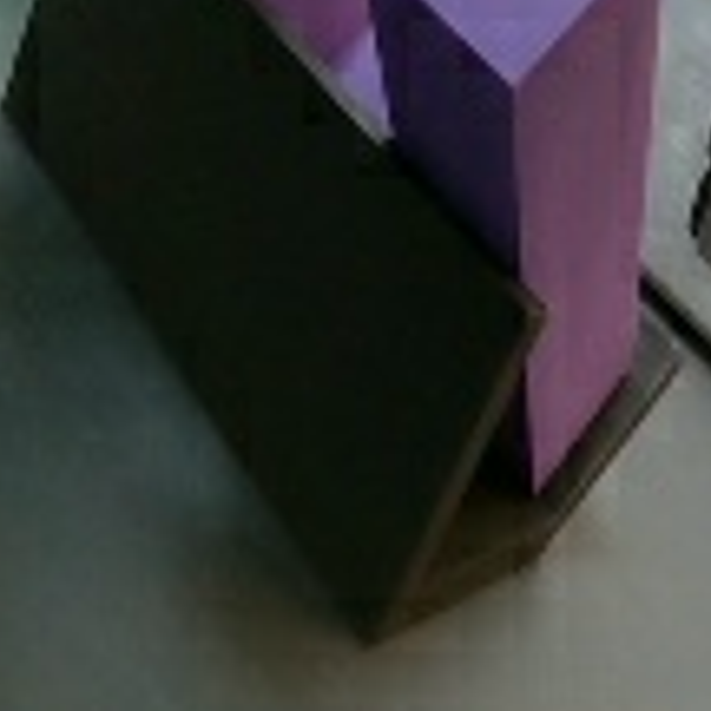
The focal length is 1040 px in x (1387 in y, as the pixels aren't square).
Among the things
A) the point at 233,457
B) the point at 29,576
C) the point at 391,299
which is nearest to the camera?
the point at 29,576

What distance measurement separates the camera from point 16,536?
0.14 meters

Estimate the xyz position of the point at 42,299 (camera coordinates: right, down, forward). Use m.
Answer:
(-0.053, -0.008, 0.182)

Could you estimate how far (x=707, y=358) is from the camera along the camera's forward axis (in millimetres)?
368

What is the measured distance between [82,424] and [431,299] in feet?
0.18

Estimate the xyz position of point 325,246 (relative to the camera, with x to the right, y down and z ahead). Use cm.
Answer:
(-0.5, -1.3, 16.8)

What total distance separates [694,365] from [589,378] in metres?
0.18

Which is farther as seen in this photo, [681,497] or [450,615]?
[681,497]

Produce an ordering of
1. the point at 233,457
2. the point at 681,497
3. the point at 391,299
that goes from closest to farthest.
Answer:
1. the point at 391,299
2. the point at 233,457
3. the point at 681,497

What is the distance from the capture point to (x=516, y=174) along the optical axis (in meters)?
0.14

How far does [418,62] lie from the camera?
0.14m

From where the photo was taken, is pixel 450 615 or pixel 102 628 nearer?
pixel 102 628

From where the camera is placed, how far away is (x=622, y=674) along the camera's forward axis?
0.20m

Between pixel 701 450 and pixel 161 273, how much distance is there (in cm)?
18.0

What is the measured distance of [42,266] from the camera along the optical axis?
0.19 m

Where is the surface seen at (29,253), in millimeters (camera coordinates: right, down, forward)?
(-58, -14, 189)

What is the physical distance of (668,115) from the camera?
0.40 m

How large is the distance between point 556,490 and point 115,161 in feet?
0.33

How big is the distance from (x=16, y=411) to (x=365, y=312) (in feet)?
0.17

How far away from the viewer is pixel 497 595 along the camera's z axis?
0.637ft

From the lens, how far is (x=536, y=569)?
207 millimetres

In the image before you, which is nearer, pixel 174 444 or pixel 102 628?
pixel 102 628

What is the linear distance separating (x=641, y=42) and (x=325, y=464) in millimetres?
70
